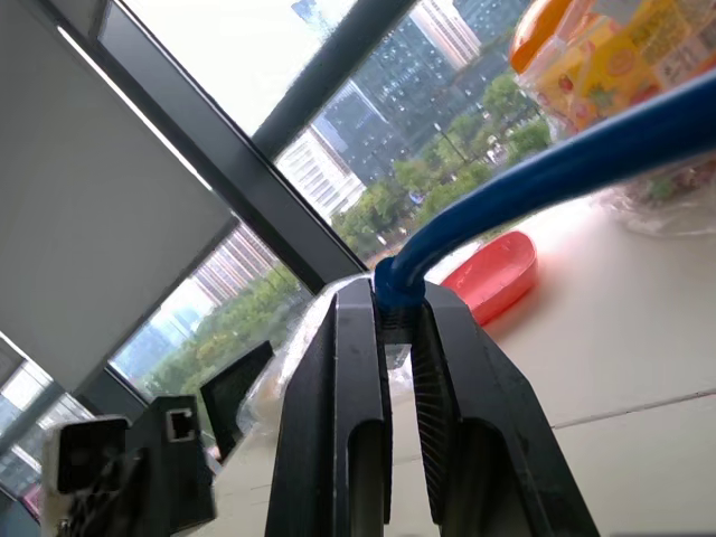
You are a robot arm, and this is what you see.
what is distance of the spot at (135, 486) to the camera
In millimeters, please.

192 mm.

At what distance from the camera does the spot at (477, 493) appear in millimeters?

65 mm.

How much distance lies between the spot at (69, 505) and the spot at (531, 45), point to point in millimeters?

490 mm.

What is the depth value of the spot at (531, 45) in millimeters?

407 mm.

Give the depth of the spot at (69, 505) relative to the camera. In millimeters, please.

229 mm.

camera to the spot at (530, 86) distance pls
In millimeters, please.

393 mm.

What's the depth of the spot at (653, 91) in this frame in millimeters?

332 mm.

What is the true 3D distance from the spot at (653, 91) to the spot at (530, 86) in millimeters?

96 mm.

